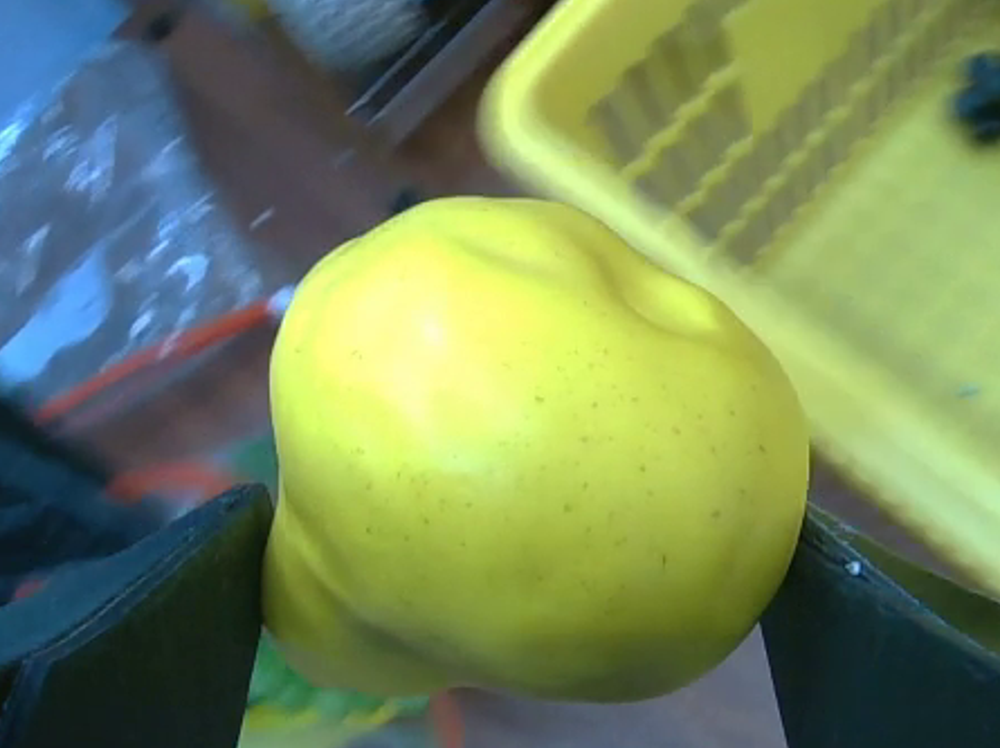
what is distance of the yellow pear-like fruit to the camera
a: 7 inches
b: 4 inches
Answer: b
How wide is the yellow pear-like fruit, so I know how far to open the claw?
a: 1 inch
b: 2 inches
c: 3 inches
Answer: c
